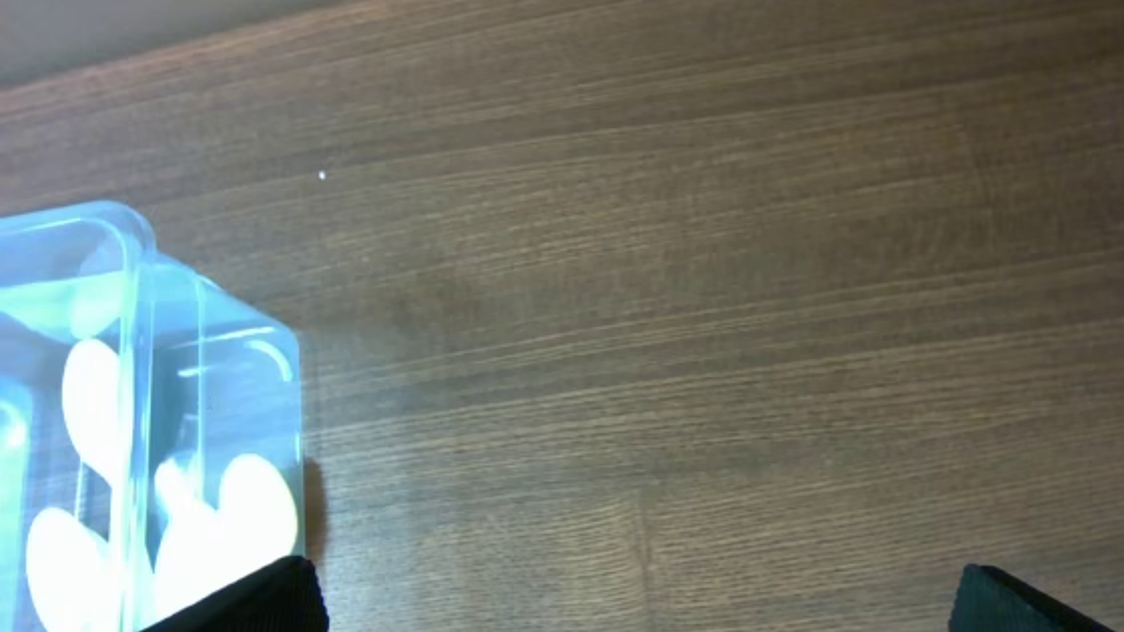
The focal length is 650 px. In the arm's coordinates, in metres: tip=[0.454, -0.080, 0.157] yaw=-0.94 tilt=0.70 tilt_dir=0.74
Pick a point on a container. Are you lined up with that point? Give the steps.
Container: at (149, 368)
Going straight down, the gripper lands at: (677, 555)
Error right in the picture ≈ -0.238 m
Error up in the picture ≈ 0.078 m
Picture right, in the arm's axes = (cos(yaw), sin(yaw)) = (cos(-0.94), sin(-0.94)) = (0.590, -0.808)
Picture up, in the arm's axes = (-sin(yaw), cos(yaw)) = (0.808, 0.590)
Move = error right × picture right + error up × picture up = -0.238 × (0.590, -0.808) + 0.078 × (0.808, 0.590) = (-0.077, 0.238) m
New position = tip + move = (0.454, -0.080) + (-0.077, 0.238) = (0.377, 0.158) m
Length of the move = √((-0.077)² + 0.238²) = 0.250 m
Lined up (within 0.02 m)? 0.250 ≥ 0.02, so no
